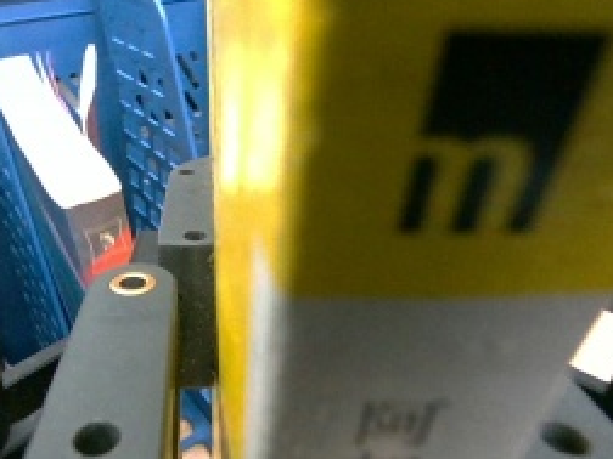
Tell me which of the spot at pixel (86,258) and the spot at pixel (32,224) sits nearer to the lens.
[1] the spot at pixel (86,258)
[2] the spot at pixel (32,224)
[1]
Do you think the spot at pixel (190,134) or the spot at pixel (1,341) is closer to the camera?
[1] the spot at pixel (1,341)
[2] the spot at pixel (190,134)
[2]
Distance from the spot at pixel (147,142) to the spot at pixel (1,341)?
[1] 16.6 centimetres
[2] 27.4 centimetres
[1]
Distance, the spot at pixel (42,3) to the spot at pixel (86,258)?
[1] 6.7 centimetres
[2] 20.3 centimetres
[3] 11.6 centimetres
[2]
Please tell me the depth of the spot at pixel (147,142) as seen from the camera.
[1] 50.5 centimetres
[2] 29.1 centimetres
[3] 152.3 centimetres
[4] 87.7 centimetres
[2]
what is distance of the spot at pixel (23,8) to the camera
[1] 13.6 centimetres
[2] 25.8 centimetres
[2]
